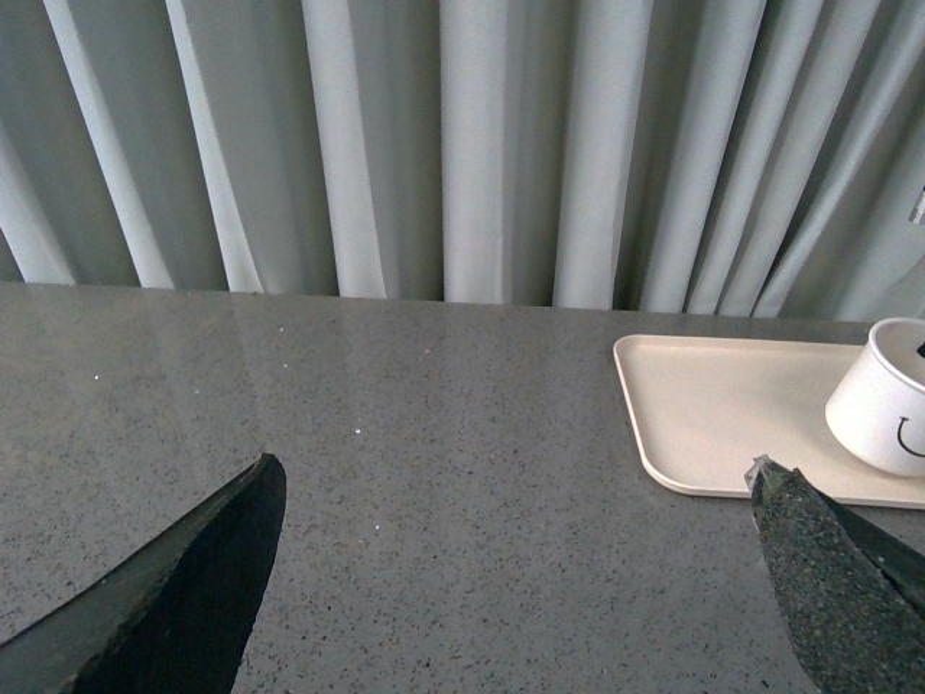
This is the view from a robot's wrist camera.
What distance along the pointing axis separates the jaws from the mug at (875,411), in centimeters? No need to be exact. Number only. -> 26
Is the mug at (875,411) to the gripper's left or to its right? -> right
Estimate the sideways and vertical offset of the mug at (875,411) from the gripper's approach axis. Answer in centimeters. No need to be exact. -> 29 to the right; 17 down
